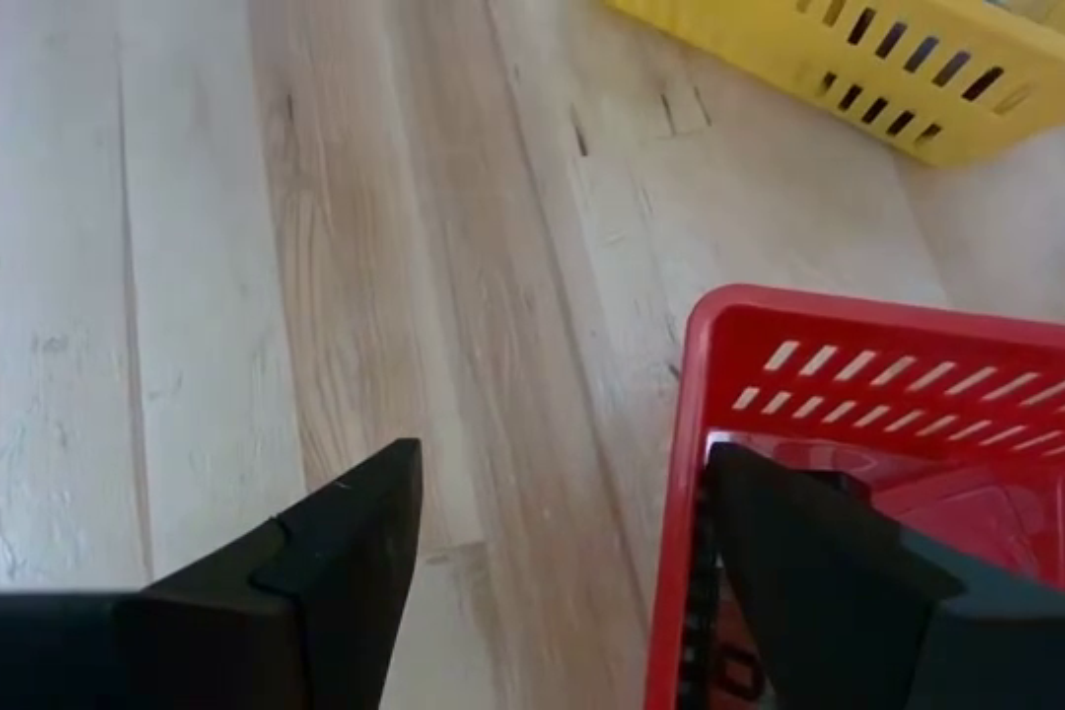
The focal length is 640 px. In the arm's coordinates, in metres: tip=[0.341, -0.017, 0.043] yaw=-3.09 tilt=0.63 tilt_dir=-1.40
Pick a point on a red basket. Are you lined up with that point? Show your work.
Red basket: at (963, 407)
Going straight down, the gripper lands at: (568, 492)
Gap right in the image ~ 0.081 m
Gap up in the image ~ 0.015 m
Image right, in the arm's axes = (cos(yaw), sin(yaw)) = (cos(-3.09), sin(-3.09)) = (-0.999, -0.052)
Image up, in the arm's axes = (-sin(yaw), cos(yaw)) = (0.052, -0.999)
Move = gap right * image right + gap up * image up = 0.081 * (-0.999, -0.052) + 0.015 * (0.052, -0.999) = (-0.080, -0.019) m
Goal = tip + move = (0.341, -0.017) + (-0.080, -0.019) = (0.261, -0.036) m
Distance to move = sqrt((-0.080)**2 + (-0.019)**2) = 0.082 m
Lined up (within 0.02 m)? 0.082 >= 0.02, so no
